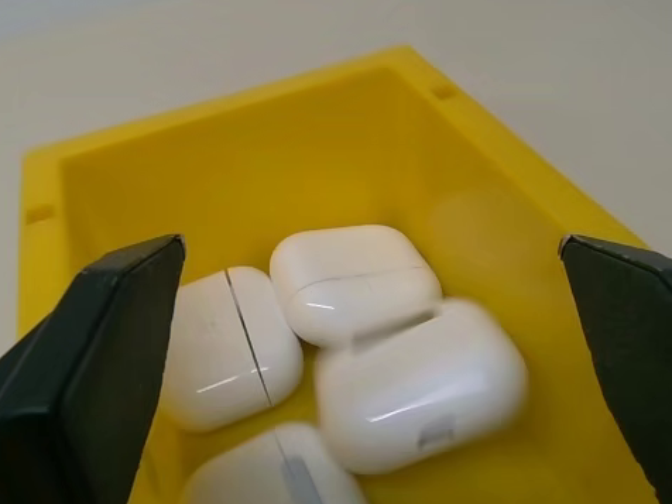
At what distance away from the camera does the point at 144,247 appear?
94 mm

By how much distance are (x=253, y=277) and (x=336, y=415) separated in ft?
0.195

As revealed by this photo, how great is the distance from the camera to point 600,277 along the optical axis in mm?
92

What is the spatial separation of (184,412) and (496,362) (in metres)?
0.089

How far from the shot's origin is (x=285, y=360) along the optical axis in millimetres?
169

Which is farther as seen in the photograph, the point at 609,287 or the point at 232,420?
the point at 232,420

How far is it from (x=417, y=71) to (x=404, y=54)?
0.011m

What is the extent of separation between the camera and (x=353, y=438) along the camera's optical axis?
149 mm

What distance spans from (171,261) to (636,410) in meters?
0.076

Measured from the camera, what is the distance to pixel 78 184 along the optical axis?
0.162 metres

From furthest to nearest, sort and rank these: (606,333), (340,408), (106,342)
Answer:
(340,408), (606,333), (106,342)

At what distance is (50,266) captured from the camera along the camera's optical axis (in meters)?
0.129

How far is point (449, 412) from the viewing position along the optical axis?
14.9 centimetres

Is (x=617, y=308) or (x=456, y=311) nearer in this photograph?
(x=617, y=308)

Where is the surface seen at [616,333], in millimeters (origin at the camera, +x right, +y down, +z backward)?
(43, 13, -87)

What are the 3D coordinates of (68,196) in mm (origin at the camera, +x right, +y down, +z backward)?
(-75, -15, -153)

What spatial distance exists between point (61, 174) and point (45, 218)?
0.060ft

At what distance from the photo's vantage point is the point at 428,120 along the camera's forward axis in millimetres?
174

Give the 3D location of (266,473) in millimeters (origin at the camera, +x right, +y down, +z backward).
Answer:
(-18, 57, -146)

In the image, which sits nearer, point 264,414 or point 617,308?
point 617,308

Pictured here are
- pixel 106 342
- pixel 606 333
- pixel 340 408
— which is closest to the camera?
pixel 106 342

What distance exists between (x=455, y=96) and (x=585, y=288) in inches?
3.60

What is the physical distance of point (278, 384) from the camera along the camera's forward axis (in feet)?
0.546
